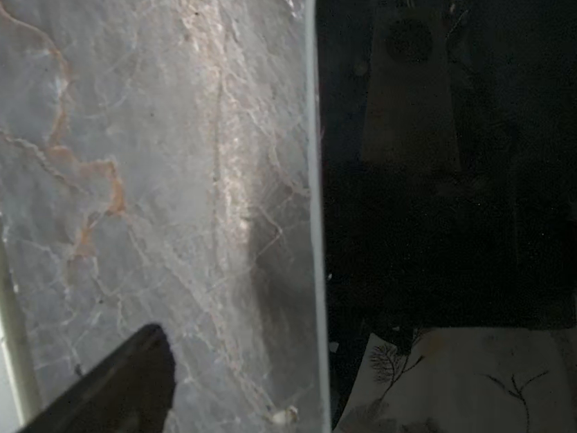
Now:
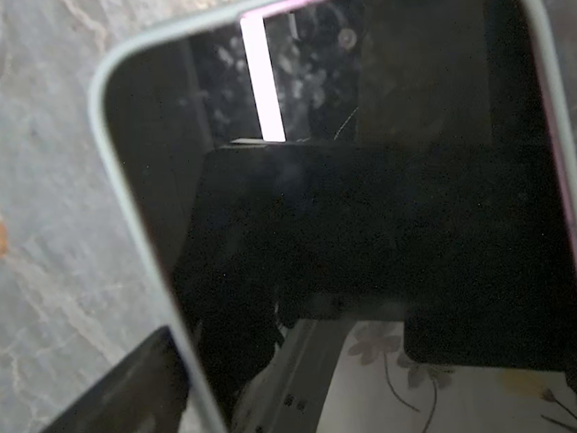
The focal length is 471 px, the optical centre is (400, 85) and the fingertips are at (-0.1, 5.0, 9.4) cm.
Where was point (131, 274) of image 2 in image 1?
[216, 221]
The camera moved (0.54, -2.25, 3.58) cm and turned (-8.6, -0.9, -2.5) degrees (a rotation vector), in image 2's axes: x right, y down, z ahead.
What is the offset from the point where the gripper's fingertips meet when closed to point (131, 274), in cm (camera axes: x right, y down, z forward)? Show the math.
Same point in image 1: (216, 221)
Lens distortion: small
Corrected for the turn = (216, 221) rotated by (8.6, 0.9, 2.5) degrees = (226, 139)
Disparity in y = 139 - 274 = -135 px
Pixels from centre = 139 - 85 = 54 px
Depth = (focal length * move down - pixels from centre * move ahead) / disparity = (471 * (-2.25) - 54 * 3.58) / (-135) = (-1059.75 - 193.32) / (-135) = -1253.07 / (-135) = 9.3 cm
Right of the camera: about -5.3 cm
Down from the camera: about 3.5 cm
Offset = (right, down, depth) - fingertips = (-5.3, 3.5, 9.3) - (-0.1, 5.0, 9.4) = (-5.2, -1.5, -0.1) cm
Would closing now pinch that exact spot? no
